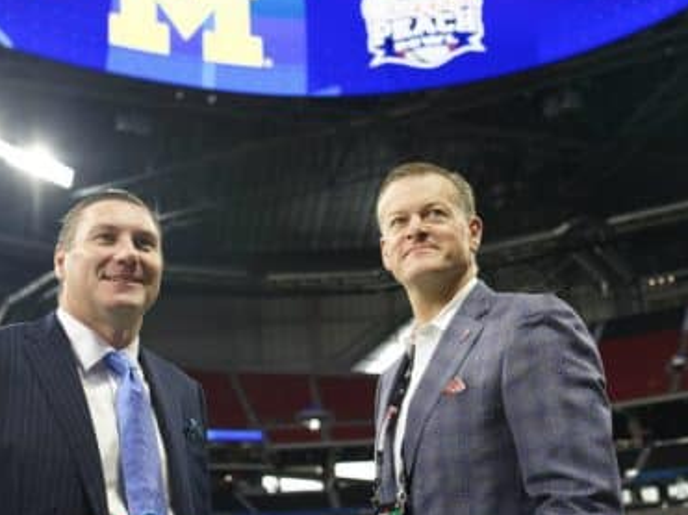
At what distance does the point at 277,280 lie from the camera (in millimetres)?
35125

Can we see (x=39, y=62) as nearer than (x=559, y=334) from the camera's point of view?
No

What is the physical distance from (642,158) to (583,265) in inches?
289

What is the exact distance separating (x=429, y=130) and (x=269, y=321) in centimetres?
1342

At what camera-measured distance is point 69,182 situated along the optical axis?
2800 centimetres

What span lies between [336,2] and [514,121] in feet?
22.0

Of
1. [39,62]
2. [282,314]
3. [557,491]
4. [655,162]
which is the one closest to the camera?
[557,491]

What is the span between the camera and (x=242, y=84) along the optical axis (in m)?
25.4

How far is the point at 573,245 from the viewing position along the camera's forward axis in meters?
31.9

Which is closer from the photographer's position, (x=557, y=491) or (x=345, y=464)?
(x=557, y=491)

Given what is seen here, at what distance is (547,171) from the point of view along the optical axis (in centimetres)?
3199

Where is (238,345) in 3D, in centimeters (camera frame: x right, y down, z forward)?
(-418, 350, 3854)

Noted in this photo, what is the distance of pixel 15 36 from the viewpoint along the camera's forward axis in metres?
23.3

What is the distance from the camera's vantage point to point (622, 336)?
118ft

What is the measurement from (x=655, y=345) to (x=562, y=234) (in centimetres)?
651

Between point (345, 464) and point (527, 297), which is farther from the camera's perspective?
point (345, 464)

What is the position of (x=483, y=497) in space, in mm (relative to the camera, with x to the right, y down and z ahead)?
(353, 610, 2451)

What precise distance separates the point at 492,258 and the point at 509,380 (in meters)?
31.9

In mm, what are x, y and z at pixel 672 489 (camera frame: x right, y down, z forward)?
(10859, 7700, 31857)

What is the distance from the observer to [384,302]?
38.9 meters

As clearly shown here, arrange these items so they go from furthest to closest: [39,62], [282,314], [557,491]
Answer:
[282,314], [39,62], [557,491]

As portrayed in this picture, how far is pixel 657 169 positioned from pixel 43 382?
31.9 m

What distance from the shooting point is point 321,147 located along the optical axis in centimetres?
2999
